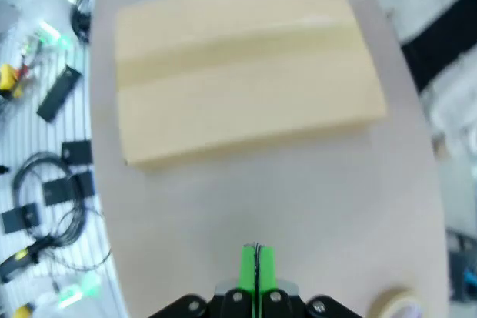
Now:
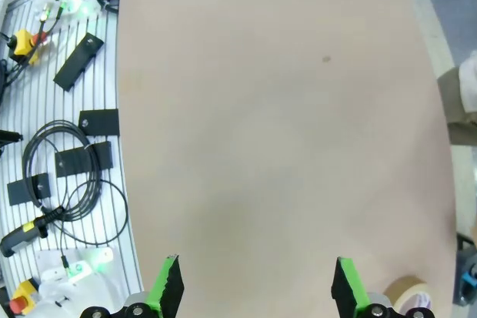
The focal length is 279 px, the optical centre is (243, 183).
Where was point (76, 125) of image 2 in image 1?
[59, 156]
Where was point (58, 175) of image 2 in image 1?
[45, 205]
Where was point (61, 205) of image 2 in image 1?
[50, 233]
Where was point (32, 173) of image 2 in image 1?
[22, 203]
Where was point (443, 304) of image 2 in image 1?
[436, 311]
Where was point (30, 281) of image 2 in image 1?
[26, 306]
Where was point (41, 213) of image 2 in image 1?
[33, 241]
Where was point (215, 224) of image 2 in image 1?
[188, 247]
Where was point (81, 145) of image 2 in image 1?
[65, 175]
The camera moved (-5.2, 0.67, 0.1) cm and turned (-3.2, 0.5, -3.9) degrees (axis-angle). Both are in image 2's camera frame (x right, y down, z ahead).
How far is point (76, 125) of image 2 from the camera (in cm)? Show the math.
Match in image 1: (59, 156)
Lens distortion: too large to triangulate
Estimated depth ~ 56.2 cm
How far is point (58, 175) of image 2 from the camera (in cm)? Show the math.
Match in image 1: (45, 205)
Lens distortion: too large to triangulate
Estimated depth ~ 54.8 cm
